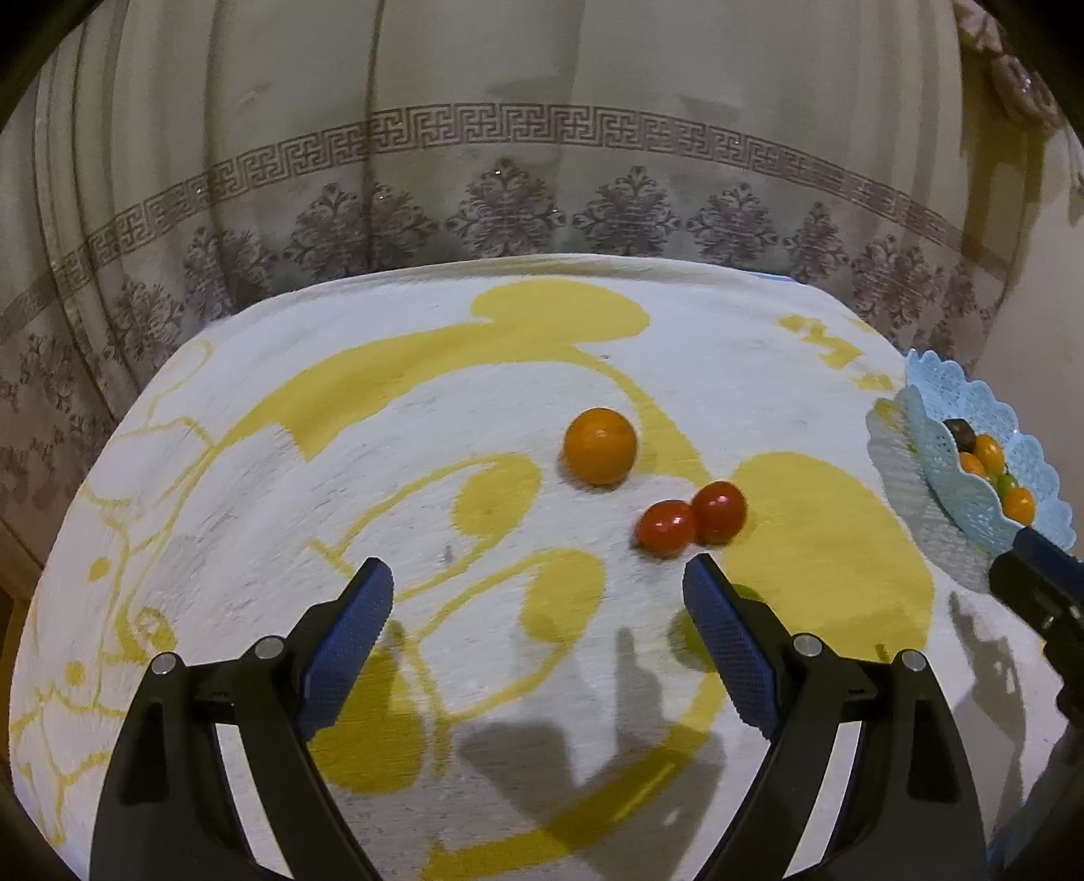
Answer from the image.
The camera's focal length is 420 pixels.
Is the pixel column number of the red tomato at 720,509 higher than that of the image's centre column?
yes
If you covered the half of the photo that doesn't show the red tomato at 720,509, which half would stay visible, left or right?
right
